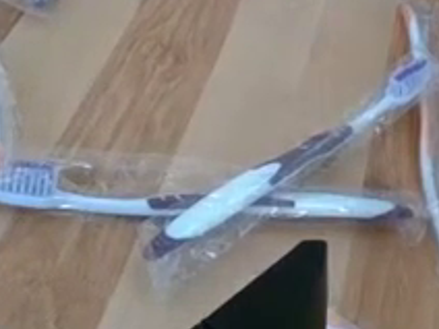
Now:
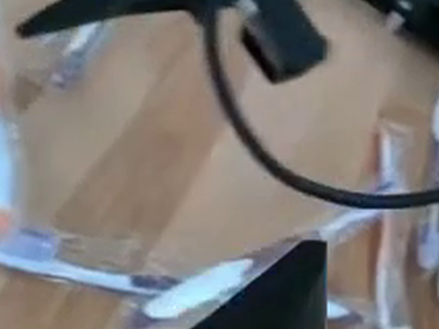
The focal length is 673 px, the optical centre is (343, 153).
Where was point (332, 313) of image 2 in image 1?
[377, 212]
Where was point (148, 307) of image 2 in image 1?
[170, 228]
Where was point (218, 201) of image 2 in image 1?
[234, 108]
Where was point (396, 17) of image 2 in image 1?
out of view
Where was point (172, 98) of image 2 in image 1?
[168, 4]
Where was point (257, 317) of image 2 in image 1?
on the gripper
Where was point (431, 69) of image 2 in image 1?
out of view
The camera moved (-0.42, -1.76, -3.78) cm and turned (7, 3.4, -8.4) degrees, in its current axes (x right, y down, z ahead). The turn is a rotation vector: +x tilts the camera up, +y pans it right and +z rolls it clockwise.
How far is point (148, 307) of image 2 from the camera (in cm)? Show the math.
In image 1: (170, 228)
Lens distortion: small
With the camera's turn undone = (170, 228) rotated by (-7, -3.4, 8.4) degrees = (107, 284)
Disparity in x = 107 - 148 = -41 px
Pixels from centre = 107 - 343 = -236 px
Depth = (focal length * move right - pixels from centre * move ahead) / disparity = (673 * (-0.42) - (-236) * (-3.78)) / (-41) = (-282.66 - 892.08) / (-41) = -1174.74 / (-41) = 28.7 cm
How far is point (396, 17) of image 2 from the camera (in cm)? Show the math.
In image 1: out of view, so can't triangulate
Depth by eye: about 54.7 cm
